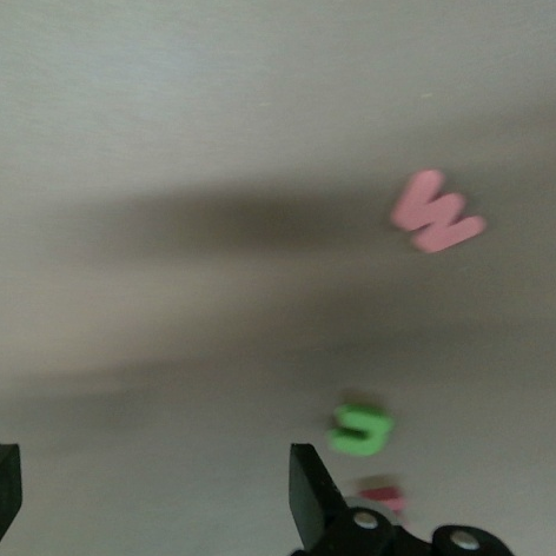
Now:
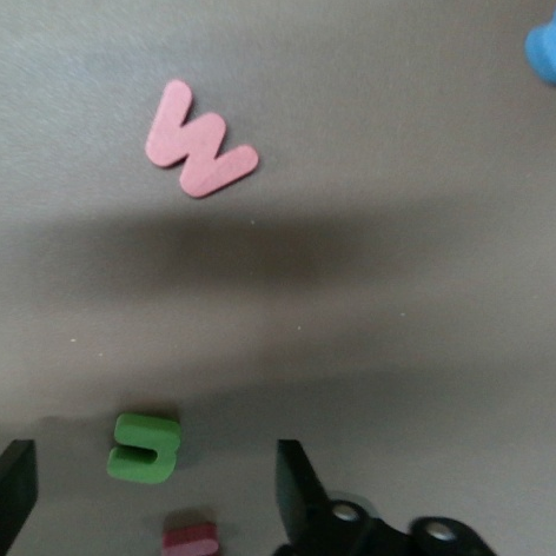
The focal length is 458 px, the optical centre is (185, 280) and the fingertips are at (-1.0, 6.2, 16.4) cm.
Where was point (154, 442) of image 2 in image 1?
[368, 426]
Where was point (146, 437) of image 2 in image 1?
[362, 422]
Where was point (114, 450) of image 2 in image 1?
[335, 430]
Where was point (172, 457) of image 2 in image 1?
[381, 438]
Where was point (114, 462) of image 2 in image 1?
[333, 438]
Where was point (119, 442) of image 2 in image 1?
[340, 425]
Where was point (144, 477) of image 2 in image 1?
[355, 451]
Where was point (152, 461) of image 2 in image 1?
[364, 439]
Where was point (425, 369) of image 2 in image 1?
out of view
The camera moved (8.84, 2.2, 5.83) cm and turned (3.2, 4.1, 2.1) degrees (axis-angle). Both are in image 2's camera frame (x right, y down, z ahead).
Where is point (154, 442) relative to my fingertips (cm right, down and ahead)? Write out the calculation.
Same point in image 1: (368, 426)
Lens distortion: small
Without the rotation = (368, 426) rotated by (-3.2, -4.1, -2.1) degrees = (340, 444)
Parallax in x = 340 − 154 = 186 px
Pixels from centre = 340 − 185 = 155 px
Depth = (focal length × move right − pixels from centre × move ahead) ÷ parallax = (458 × 8.84 − 155 × 5.83) ÷ 186 = (4048.72 − 903.65) ÷ 186 = 3145.07 ÷ 186 = 16.9 cm
Right of the camera = (x − centre x) × depth ÷ focal length = (154 − 185) × 16.9 ÷ 458 = -1.1 cm
Down from the camera = (y − centre y) × depth ÷ focal length = (442 − 280) × 16.9 ÷ 458 = 6.0 cm
From the fingertips = (right, down, depth) − fingertips = (-1.1, 6.0, 16.9) − (-1.0, 6.2, 16.4) = (-0.1, -0.2, 0.5) cm
Between the fingers? yes
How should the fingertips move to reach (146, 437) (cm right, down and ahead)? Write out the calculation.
Same point in image 1: (362, 422)
Lens distortion: small
Without the rotation = (362, 422) rotated by (-3.2, -4.1, -2.1) degrees = (334, 441)
Parallax in x = 334 − 146 = 188 px
Pixels from centre = 334 − 185 = 149 px
Depth = (focal length × move right − pixels from centre × move ahead) ÷ parallax = (458 × 8.84 − 149 × 5.83) ÷ 188 = (4048.72 − 868.67) ÷ 188 = 3180.05 ÷ 188 = 16.9 cm
Right of the camera = (x − centre x) × depth ÷ focal length = (146 − 185) × 16.9 ÷ 458 = -1.4 cm
Down from the camera = (y − centre y) × depth ÷ focal length = (437 − 280) × 16.9 ÷ 458 = 5.8 cm
From the fingertips = (right, down, depth) − fingertips = (-1.4, 5.8, 16.9) − (-1.0, 6.2, 16.4) = (-0.4, -0.4, 0.5) cm
Between the fingers? maybe
